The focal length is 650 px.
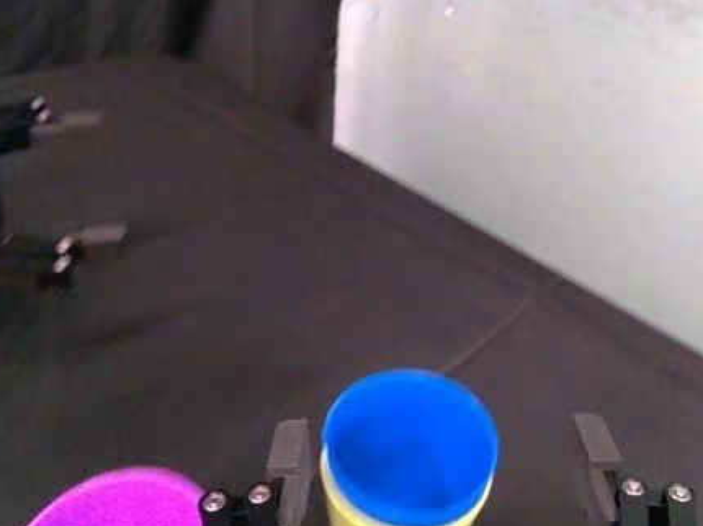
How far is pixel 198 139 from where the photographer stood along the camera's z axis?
0.62m

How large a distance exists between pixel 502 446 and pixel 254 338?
163 mm

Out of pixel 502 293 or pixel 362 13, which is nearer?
pixel 502 293

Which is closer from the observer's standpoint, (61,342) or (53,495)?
(53,495)

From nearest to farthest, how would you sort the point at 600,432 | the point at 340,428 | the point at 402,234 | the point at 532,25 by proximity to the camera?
the point at 600,432 → the point at 340,428 → the point at 402,234 → the point at 532,25

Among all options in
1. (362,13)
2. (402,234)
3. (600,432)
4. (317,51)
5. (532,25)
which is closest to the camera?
(600,432)

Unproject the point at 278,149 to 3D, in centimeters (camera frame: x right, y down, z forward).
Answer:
(-6.8, -10.8, 61.1)

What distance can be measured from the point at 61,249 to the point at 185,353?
11.7 centimetres

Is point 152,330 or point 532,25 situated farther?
point 532,25

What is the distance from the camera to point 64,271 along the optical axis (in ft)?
0.98

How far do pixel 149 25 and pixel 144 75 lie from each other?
0.266 feet

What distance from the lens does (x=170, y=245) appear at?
1.580 feet

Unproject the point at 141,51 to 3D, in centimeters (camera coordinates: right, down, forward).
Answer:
(-25.4, -25.8, 78.7)

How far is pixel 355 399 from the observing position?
253 mm

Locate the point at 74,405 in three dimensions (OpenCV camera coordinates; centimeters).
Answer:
(-14.8, 7.7, 36.0)

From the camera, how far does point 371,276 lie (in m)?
0.46

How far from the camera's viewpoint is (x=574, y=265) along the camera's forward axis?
78.6 cm

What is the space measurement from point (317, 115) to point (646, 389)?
577 mm

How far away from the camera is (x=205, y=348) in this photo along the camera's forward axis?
39.8 centimetres

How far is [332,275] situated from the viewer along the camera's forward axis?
1.516 feet

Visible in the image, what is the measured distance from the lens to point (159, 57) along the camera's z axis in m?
0.78

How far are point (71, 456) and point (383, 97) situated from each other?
2.368 ft

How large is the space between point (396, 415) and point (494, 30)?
61.0cm
